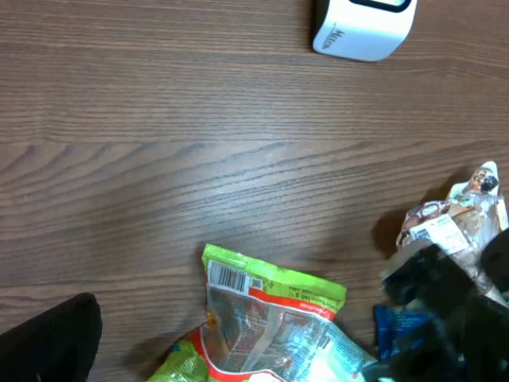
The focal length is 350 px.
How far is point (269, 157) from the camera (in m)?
0.356
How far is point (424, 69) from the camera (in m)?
0.410
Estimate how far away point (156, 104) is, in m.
0.330
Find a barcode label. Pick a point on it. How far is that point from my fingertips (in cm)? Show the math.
Where the fingertips would meet: at (273, 314), depth: about 9.5 cm
Barcode label: at (229, 279), depth: about 29.8 cm
Ahead = object depth - fingertip depth = 29.8 - 9.5 = 20.3 cm
Right of the fingertips: about -4.0 cm
Down from the fingertips: about 4.2 cm
Distance = sqrt(ahead^2 + right^2 + down^2) = sqrt(20.3^2 + (-4.0)^2 + 4.2^2) = 21.1 cm
